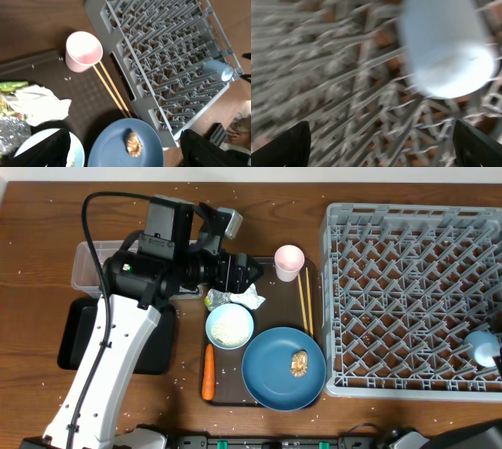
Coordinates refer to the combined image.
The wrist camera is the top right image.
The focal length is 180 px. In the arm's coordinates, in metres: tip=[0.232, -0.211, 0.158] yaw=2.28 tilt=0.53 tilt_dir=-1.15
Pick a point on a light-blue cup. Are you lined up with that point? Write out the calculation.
Light-blue cup: pixel (446, 37)
Going straight down, the gripper lands at: (443, 69)
Gap right in the image ≈ 0.017 m
Gap up in the image ≈ 0.047 m
Image right, in the arm's axes = (cos(yaw), sin(yaw)) = (cos(2.28), sin(2.28)) = (-0.651, 0.759)
Image up, in the arm's axes = (-sin(yaw), cos(yaw)) = (-0.759, -0.651)
Move = gap right × image right + gap up × image up = 0.017 × (-0.651, 0.759) + 0.047 × (-0.759, -0.651) = (-0.047, -0.018) m
Target = tip + move = (0.232, -0.211) + (-0.047, -0.018) = (0.185, -0.229) m
Length of the move = √((-0.047)² + (-0.018)²) = 0.050 m
Lined up (within 0.02 m)? 0.050 ≥ 0.02, so no
